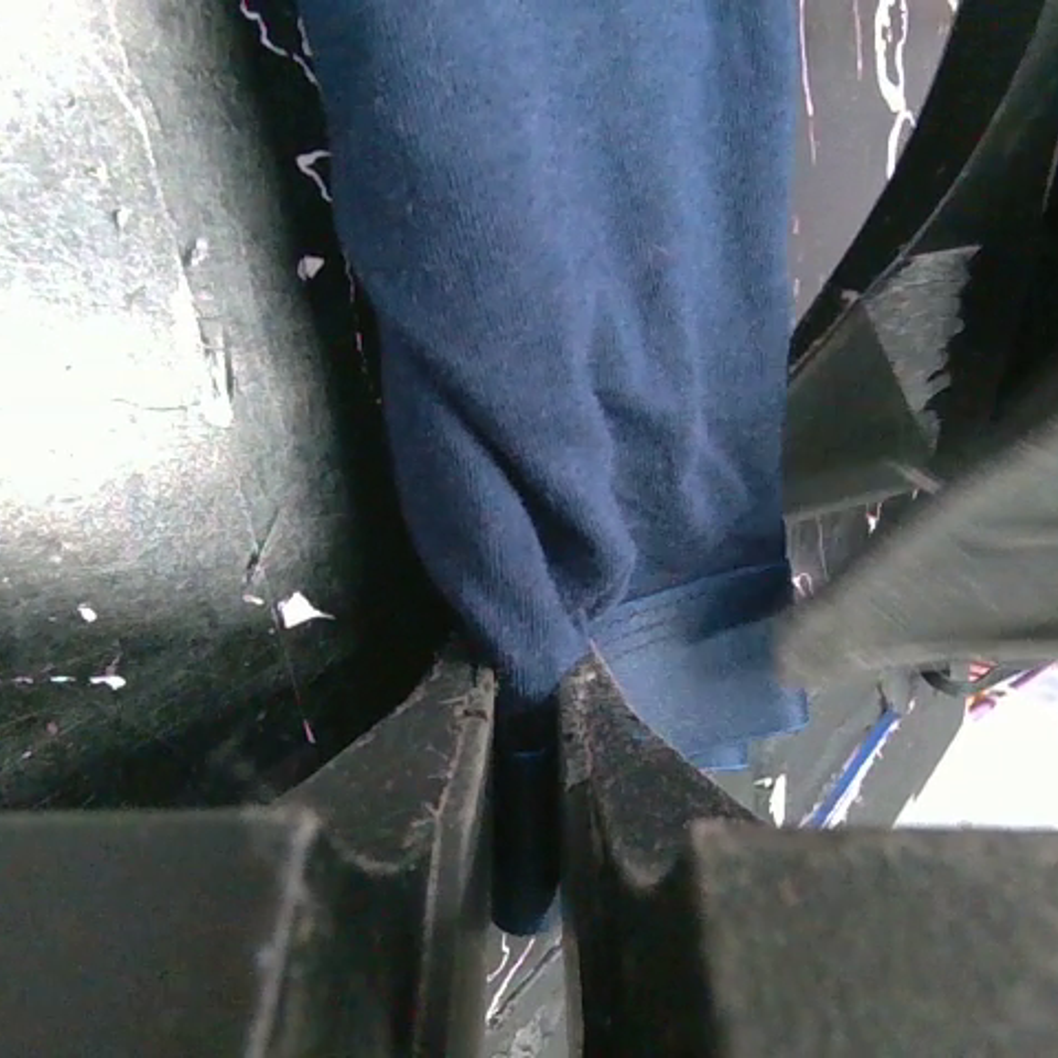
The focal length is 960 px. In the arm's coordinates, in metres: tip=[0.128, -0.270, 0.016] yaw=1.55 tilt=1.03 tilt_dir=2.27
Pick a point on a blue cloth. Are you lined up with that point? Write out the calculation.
Blue cloth: pixel (560, 133)
Spot straight below the gripper: (486, 638)
Offset right in the image ≈ -0.005 m, ignoring height (the point only appears right of the landing spot because of the viewpoint)
Offset up in the image ≈ 0.074 m
Image right, in the arm's axes = (cos(yaw), sin(yaw)) = (cos(1.55), sin(1.55)) = (0.021, 1.000)
Image up, in the arm's axes = (-sin(yaw), cos(yaw)) = (-1.000, 0.021)
Move = offset right × image right + offset up × image up = -0.005 × (0.021, 1.000) + 0.074 × (-1.000, 0.021) = (-0.074, -0.003) m
New position = tip + move = (0.128, -0.270) + (-0.074, -0.003) = (0.054, -0.273) m
Length of the move = √((-0.074)² + (-0.003)²) = 0.074 m
Lined up (within 0.02 m)? 0.074 ≥ 0.02, so no
